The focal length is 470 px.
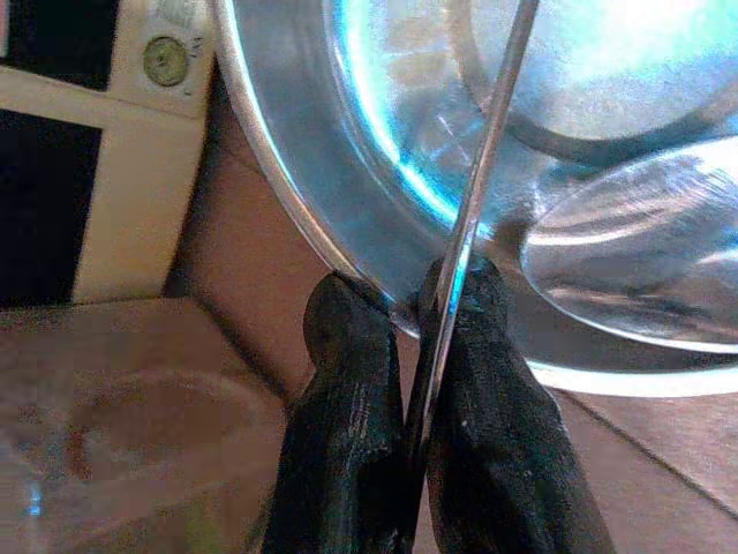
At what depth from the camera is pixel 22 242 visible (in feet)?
0.616

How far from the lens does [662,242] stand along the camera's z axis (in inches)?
4.13

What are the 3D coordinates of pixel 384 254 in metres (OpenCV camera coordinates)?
(0.003, -0.006, 0.117)

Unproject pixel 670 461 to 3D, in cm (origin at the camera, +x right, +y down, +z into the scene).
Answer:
(7.5, 4.6, 11.7)

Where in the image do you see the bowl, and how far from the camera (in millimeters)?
(381, 151), 139 millimeters

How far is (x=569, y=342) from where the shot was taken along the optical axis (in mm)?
108

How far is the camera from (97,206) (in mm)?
200

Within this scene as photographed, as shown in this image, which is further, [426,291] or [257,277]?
[257,277]

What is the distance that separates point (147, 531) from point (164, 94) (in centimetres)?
17.2

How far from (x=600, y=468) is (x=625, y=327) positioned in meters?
0.047

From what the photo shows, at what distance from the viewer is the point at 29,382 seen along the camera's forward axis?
0.517 ft

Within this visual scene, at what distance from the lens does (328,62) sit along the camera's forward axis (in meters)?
0.134

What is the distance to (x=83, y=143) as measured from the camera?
0.184 metres

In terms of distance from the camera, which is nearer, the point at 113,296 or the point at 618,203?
the point at 618,203

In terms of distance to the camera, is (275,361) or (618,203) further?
(275,361)

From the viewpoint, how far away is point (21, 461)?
0.138 m

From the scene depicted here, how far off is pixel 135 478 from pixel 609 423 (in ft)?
0.498

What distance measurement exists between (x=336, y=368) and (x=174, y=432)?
5.22 inches
